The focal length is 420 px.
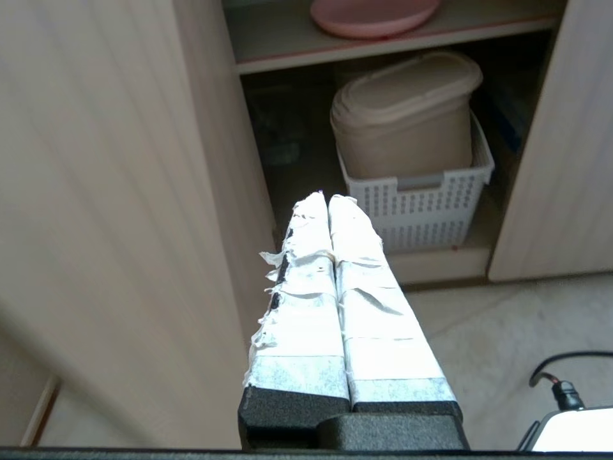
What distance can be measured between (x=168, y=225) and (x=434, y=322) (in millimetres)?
624

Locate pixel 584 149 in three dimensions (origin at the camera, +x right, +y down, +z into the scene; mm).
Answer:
(396, -114, 599)

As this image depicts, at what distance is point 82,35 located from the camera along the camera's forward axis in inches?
9.75

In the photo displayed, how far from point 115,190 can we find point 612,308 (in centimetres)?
88.4

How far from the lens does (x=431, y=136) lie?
698 millimetres

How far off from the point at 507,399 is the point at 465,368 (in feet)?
0.263

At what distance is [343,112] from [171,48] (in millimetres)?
377

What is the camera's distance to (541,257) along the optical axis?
76.7 centimetres

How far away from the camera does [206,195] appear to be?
423mm

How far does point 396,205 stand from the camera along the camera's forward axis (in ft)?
2.493

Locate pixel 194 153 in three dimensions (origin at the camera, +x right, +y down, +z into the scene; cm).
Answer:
(-10.8, -7.4, 39.9)

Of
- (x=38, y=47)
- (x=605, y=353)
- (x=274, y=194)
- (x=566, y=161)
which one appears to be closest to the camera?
(x=38, y=47)

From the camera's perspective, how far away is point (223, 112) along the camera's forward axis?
0.498m

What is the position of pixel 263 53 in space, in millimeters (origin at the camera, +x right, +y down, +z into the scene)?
(-64, -261, 614)

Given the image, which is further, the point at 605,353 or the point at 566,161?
the point at 605,353

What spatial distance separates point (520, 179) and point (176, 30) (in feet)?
1.720

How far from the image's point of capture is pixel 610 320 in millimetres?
770

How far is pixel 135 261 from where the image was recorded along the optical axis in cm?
29.8

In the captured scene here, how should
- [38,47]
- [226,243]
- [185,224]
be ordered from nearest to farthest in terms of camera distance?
1. [38,47]
2. [185,224]
3. [226,243]

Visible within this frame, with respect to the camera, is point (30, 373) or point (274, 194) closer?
point (30, 373)

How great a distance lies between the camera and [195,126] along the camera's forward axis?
0.403 m

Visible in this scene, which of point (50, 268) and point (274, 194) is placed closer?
point (50, 268)

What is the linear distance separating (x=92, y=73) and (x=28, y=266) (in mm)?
126
